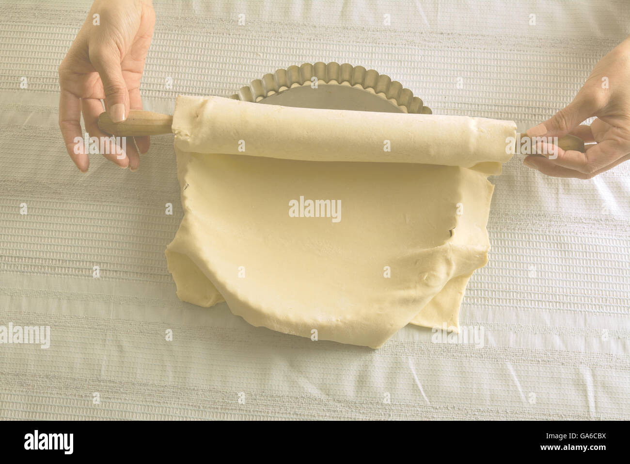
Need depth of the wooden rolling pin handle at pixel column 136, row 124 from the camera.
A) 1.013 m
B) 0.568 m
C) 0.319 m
B) 0.568 m

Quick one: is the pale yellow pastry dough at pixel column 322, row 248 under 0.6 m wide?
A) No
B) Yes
B) Yes

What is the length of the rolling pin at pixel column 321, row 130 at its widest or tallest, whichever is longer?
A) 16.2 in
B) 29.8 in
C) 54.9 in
A) 16.2 in

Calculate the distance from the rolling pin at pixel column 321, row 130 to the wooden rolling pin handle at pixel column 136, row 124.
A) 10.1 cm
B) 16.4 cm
B) 16.4 cm

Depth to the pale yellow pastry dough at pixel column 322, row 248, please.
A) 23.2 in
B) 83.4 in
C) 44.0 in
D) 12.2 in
A) 23.2 in

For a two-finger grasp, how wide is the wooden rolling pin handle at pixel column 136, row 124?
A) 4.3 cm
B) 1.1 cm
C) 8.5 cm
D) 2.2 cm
D) 2.2 cm

